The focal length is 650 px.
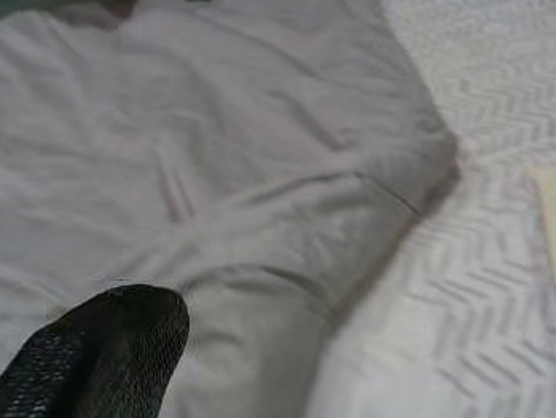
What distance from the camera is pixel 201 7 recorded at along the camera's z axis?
3.347 feet

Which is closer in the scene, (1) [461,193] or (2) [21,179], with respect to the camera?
(1) [461,193]

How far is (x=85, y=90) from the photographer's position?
2.843ft

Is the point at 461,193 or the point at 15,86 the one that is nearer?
the point at 461,193

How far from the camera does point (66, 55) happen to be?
0.965 meters

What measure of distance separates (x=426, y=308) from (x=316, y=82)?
0.342 meters

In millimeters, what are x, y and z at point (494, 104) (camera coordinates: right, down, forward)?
(235, -113, 685)

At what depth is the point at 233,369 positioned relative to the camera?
0.367 meters

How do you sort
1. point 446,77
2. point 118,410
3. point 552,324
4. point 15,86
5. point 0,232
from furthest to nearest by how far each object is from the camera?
point 15,86 → point 446,77 → point 0,232 → point 552,324 → point 118,410

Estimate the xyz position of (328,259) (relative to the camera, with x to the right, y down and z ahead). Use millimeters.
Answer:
(35, 35, 438)

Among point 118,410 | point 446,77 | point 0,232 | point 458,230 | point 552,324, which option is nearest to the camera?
point 118,410

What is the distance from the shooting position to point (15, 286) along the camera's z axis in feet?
1.807

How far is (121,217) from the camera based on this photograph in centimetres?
61.4

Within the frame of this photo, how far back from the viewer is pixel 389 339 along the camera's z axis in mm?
438

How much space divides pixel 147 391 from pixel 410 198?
17.61 inches

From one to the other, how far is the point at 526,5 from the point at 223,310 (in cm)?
70.4

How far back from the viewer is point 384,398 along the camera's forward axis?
403 mm

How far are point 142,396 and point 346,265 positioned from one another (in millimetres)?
365

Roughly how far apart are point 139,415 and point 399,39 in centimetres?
84.7

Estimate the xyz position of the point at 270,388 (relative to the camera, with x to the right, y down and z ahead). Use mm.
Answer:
(-4, 105, 370)

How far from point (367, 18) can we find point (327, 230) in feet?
1.693

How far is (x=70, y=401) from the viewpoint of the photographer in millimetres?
67

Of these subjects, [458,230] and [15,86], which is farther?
[15,86]
